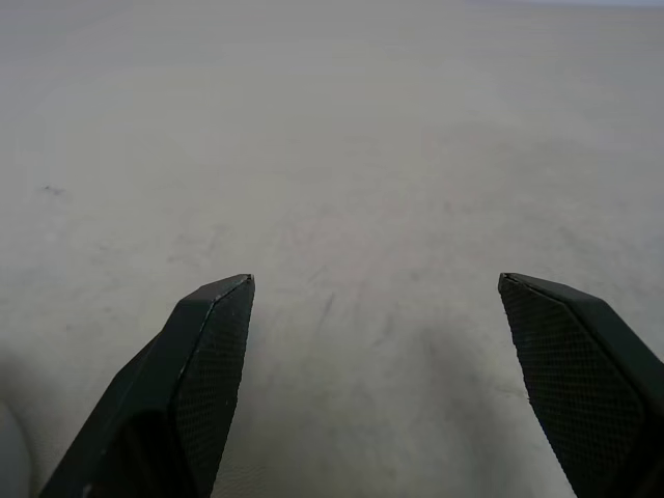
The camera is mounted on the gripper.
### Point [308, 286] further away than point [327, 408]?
yes

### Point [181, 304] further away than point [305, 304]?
no

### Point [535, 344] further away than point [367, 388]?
no

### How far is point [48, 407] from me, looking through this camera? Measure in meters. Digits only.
0.119

